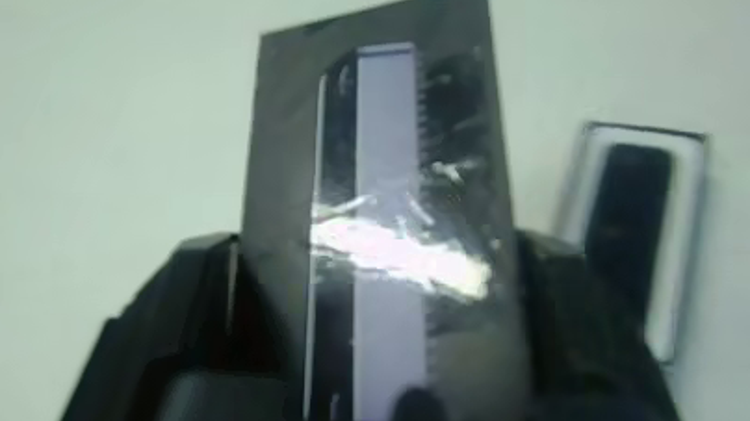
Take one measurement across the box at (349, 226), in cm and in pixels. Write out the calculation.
Actual size: about 5.0 cm
Edges: (242, 239), (509, 208)
Apparent size = sqrt((509 - 242)^2 + (239 - 208)^2) = 269 px
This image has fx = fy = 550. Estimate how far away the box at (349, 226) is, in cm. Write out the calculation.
Distance from the camera = focal length * actual size / apparent size = 550 * 5.0 / 269 = 10.2 cm
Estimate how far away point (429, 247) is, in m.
0.095
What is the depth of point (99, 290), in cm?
28.6
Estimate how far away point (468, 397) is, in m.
0.084
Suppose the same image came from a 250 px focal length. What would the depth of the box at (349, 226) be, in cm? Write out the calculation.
Distance from the camera = focal length * actual size / apparent size = 250 * 5.0 / 269 = 4.6 cm
